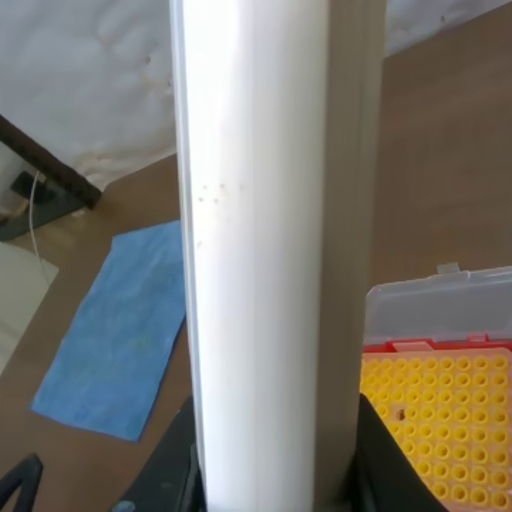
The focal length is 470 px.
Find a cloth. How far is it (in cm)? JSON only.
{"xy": [96, 396], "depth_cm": 58.9}
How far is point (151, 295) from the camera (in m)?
0.63
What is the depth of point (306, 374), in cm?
6.5
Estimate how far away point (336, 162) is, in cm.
6.1
